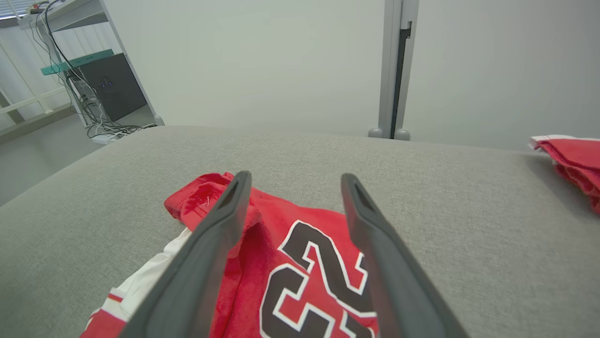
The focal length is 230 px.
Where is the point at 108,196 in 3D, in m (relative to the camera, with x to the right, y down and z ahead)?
(-0.276, 0.047, 0.326)

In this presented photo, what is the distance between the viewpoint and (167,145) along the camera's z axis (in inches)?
18.17

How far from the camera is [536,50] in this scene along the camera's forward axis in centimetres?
43.4

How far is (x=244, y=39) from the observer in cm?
67.9

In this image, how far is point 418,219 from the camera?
0.726 feet

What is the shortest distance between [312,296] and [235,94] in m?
0.78

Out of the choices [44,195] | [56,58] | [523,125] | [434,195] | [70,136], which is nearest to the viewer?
[434,195]

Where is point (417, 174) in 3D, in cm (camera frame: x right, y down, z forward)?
(14.7, 1.2, 28.2)

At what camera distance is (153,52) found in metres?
0.86

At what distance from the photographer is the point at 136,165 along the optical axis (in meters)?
0.40

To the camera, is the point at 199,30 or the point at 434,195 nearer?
the point at 434,195

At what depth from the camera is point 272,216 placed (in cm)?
20.2

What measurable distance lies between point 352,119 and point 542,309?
1.913 feet

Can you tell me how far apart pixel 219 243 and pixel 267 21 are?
0.69 metres

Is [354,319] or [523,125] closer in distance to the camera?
[354,319]

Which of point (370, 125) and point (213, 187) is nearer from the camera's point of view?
point (213, 187)

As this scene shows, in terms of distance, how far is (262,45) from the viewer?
2.187 ft

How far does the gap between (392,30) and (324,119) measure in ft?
0.95

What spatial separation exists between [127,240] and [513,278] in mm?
364

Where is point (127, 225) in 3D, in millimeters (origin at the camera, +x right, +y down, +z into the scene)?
(-205, 73, 270)

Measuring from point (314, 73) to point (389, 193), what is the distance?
0.49 meters

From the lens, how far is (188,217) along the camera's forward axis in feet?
0.68

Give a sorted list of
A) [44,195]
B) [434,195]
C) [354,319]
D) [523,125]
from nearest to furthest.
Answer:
[354,319]
[434,195]
[44,195]
[523,125]
